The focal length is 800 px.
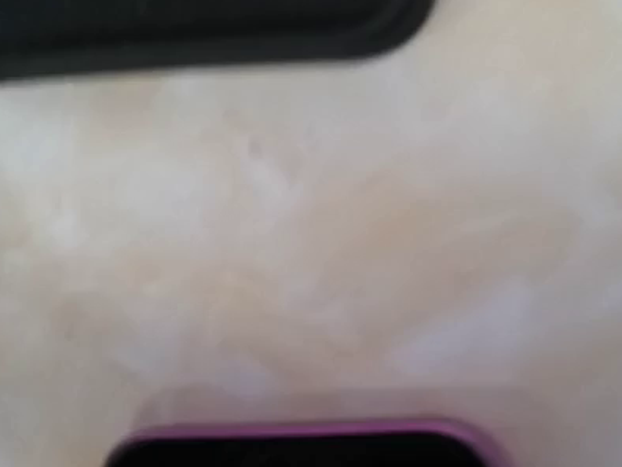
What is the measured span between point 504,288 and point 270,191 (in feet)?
0.137

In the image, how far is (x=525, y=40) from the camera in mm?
120

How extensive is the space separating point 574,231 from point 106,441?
9.0 cm

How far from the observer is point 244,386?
134 mm

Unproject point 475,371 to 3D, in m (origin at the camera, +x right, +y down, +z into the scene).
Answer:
(0.025, 0.021, 0.120)

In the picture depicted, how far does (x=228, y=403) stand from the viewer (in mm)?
135

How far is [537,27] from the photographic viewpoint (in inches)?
4.70

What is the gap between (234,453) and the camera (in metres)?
0.126

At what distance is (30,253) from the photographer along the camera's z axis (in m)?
0.151

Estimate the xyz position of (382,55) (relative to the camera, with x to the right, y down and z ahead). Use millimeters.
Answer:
(11, -29, 128)

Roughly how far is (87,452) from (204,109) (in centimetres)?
6.7

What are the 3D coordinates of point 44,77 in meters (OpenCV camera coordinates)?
(-0.052, -0.031, 0.152)

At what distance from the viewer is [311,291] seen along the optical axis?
5.13 inches

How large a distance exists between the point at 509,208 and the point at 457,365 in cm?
2.5

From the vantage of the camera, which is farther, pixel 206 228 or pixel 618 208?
pixel 206 228

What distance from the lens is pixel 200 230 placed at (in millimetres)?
138

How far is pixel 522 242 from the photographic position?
11.9cm

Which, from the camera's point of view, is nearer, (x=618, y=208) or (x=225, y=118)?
(x=618, y=208)

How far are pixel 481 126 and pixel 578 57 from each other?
0.018 meters

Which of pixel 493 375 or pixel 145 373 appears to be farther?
pixel 145 373

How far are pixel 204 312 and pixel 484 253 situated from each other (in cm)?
4.9
